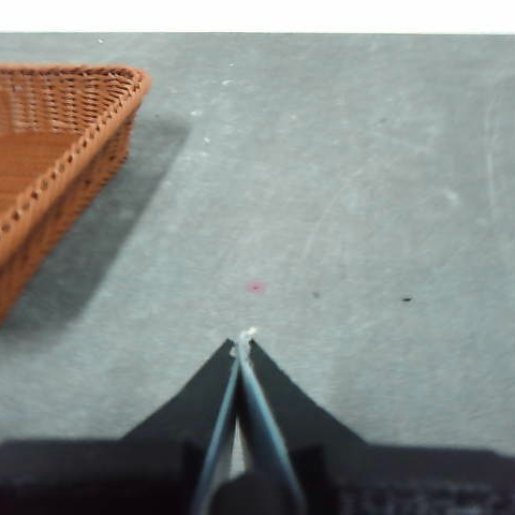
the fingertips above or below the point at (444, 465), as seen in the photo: Above.
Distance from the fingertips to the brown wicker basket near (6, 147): 39.1 cm.
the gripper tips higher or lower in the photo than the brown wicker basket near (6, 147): Lower.
